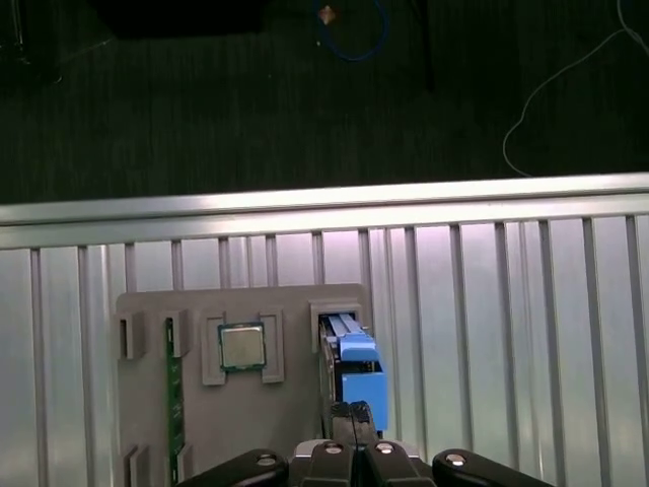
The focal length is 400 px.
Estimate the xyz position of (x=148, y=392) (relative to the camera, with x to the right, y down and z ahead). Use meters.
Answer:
(-0.144, 0.117, 0.324)

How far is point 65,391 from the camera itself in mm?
328

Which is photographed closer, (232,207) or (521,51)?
(232,207)

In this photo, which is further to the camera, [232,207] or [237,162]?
[237,162]

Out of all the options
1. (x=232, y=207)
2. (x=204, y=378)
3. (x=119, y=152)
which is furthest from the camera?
(x=119, y=152)

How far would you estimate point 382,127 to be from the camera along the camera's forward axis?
1.174 m

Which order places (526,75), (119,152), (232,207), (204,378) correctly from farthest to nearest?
(526,75) > (119,152) > (232,207) > (204,378)

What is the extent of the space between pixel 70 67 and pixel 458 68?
1136 millimetres

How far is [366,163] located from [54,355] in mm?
967

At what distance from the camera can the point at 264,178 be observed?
1.152m

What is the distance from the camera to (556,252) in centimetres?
34.8

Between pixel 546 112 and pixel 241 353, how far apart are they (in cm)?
126.0

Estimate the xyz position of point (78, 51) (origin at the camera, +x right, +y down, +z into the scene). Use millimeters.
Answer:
(-709, -567, 1141)

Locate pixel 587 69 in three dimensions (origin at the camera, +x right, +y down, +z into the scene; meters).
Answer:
(0.811, -0.551, 1.222)

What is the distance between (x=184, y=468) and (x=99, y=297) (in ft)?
0.501

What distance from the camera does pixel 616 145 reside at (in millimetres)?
1211

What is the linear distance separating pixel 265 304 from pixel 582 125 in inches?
50.63

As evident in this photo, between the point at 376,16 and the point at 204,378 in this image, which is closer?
the point at 204,378

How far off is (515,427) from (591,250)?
6.62 inches

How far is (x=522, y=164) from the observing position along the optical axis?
3.923 feet

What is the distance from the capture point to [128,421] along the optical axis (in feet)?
1.062

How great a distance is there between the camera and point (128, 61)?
3.757 feet

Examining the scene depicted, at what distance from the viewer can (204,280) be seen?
0.335 meters
